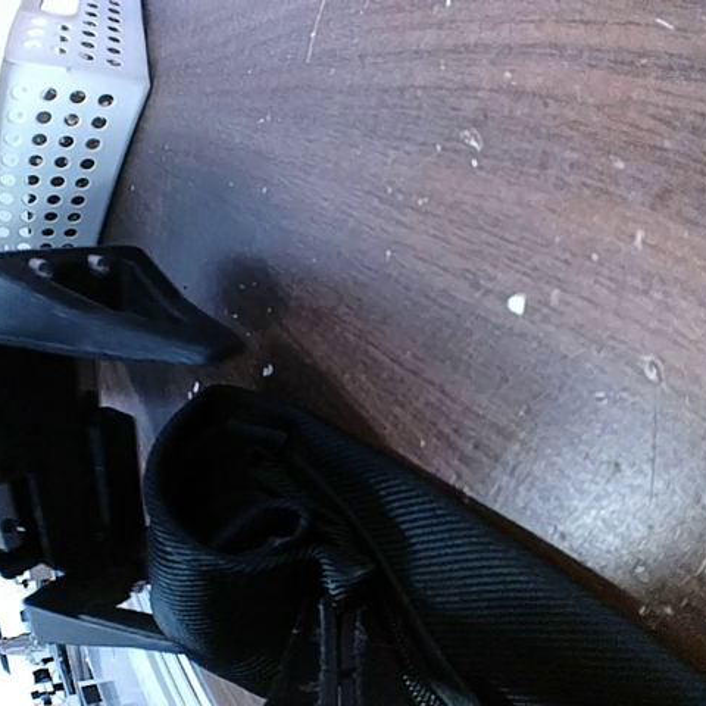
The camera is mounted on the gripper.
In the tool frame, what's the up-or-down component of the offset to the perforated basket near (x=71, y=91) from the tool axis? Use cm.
Up: 12.4 cm
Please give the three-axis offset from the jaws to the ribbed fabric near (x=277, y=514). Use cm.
Left: 1.2 cm, then up: 2.2 cm, then forward: 0.8 cm
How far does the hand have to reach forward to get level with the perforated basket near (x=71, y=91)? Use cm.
Approximately 17.8 cm
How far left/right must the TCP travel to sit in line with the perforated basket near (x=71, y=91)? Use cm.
Left: 13.4 cm
